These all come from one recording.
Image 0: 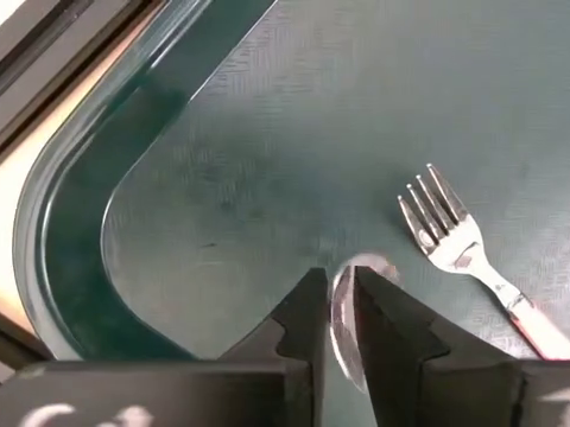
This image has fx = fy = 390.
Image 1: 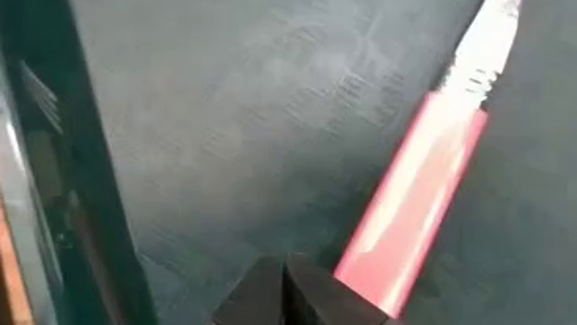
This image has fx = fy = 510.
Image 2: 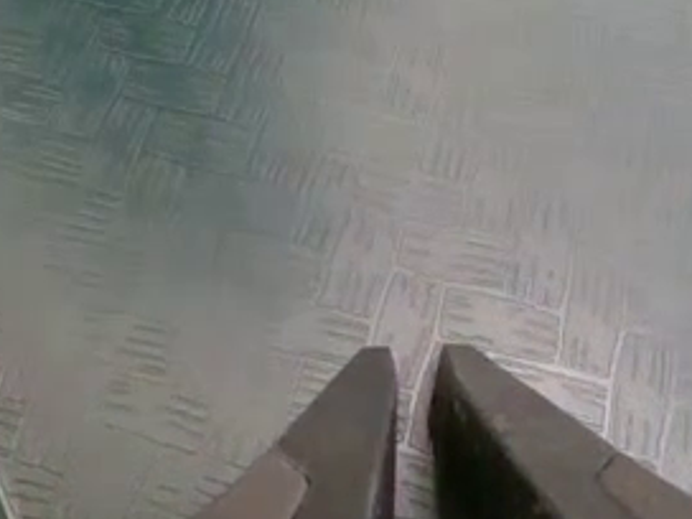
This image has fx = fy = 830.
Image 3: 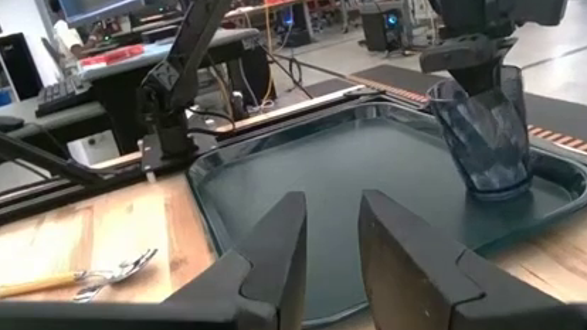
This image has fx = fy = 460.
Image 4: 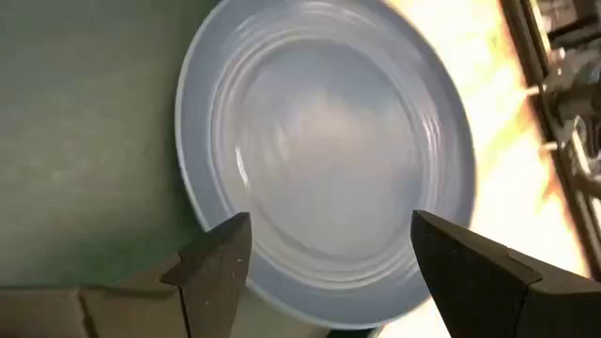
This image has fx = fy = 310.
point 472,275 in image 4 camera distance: 0.073 meters
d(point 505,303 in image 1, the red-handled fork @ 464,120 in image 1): 0.047 meters
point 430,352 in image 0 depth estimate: 0.059 meters
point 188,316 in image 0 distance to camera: 0.165 meters
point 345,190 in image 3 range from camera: 0.569 meters
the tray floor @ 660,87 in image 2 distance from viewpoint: 0.121 meters
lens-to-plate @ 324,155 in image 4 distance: 0.248 meters
